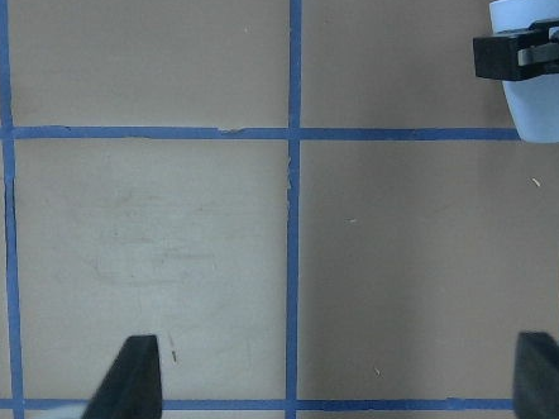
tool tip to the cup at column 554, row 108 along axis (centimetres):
27.5
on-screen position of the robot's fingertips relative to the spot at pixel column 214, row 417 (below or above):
above
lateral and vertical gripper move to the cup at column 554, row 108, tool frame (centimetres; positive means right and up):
+16.5, +5.1
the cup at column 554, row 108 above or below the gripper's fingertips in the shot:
above
